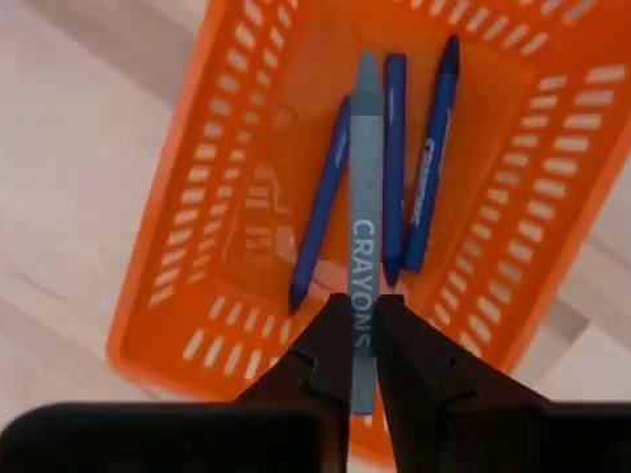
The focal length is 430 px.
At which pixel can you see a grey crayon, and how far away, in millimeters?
[362,217], 105 millimeters

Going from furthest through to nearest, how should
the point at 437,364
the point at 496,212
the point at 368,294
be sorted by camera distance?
the point at 496,212
the point at 368,294
the point at 437,364

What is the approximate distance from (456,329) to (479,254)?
28mm

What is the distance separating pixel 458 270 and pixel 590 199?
60 mm

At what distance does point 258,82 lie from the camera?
5.66 inches

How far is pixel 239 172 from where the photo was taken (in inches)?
6.35

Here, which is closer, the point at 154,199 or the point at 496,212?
the point at 154,199

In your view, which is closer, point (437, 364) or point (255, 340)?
point (437, 364)

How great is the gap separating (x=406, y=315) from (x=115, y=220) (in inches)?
5.40

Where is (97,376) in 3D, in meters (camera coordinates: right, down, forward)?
(-0.098, 0.063, 0.194)

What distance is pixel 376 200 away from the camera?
0.105 metres

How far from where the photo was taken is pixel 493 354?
126 mm

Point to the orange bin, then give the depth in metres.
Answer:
(573,145), 0.124 metres

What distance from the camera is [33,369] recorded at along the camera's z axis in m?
0.195

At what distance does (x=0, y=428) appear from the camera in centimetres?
20.2

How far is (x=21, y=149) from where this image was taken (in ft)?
0.575

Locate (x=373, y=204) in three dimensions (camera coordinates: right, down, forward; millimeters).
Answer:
(14, -8, 105)

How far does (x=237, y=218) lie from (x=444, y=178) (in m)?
0.084

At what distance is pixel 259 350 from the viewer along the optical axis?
15.6 centimetres
